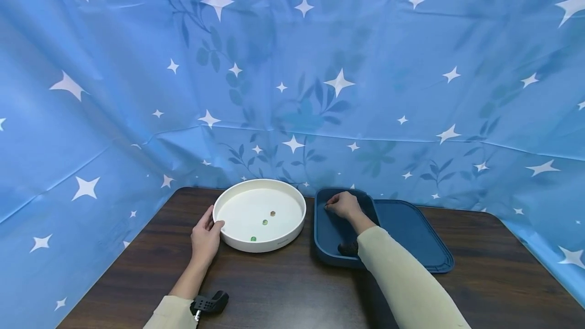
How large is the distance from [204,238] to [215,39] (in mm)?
475

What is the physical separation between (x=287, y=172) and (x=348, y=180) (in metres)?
0.18

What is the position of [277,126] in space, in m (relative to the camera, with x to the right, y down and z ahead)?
(-0.031, -0.112, 0.563)

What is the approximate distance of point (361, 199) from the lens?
2.090ft

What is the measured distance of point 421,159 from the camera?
577mm

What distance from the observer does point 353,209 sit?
0.51 metres

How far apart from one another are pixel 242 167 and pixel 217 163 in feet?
0.26

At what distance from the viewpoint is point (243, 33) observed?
432mm

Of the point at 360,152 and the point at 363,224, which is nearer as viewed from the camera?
the point at 363,224

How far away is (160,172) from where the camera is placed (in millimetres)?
621

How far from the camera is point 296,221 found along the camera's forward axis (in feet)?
1.92

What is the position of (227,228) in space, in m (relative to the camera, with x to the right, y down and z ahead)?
(-0.166, 0.194, 0.585)

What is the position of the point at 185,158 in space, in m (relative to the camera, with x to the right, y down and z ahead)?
(-0.299, -0.021, 0.624)

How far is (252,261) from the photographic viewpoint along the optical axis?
509 millimetres

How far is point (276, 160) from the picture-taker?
645 mm

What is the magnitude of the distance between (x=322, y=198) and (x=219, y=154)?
351 mm

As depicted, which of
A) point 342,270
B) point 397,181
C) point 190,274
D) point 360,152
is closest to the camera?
point 190,274

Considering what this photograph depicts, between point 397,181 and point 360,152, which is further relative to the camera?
point 397,181

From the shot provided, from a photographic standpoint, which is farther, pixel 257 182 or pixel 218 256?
pixel 257 182

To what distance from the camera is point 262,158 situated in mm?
643

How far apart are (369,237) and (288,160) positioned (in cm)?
31.8

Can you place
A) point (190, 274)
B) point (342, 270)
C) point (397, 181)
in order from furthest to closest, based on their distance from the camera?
1. point (397, 181)
2. point (342, 270)
3. point (190, 274)

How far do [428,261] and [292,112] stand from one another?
1.689 feet
